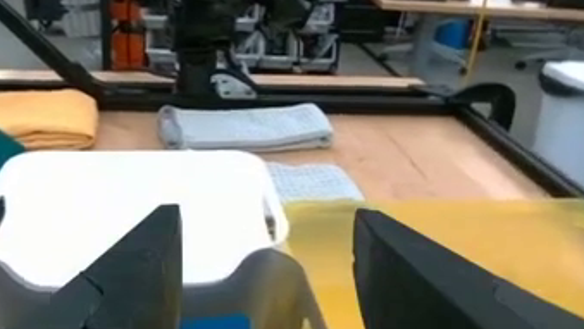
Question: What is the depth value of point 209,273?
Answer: approx. 0.33 m

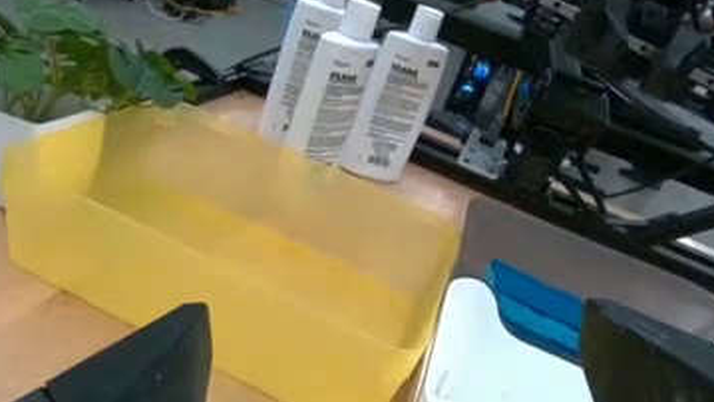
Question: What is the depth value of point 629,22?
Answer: approx. 0.55 m

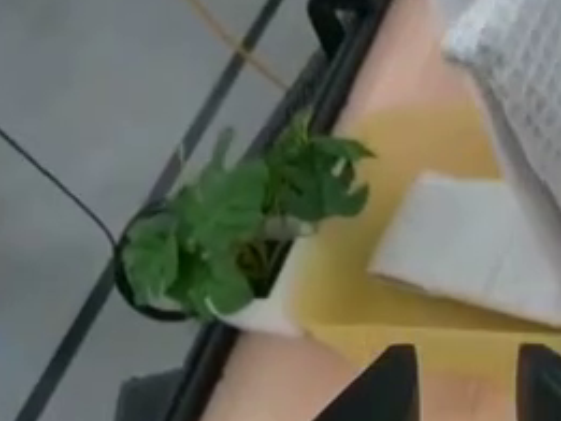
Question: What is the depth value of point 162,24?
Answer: approx. 2.78 m

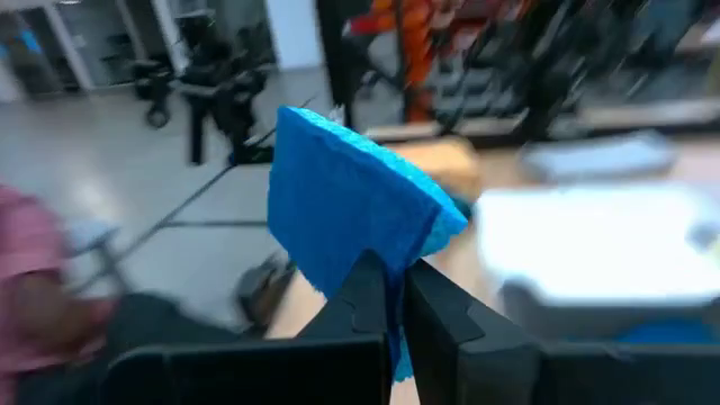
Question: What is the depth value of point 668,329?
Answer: approx. 0.27 m

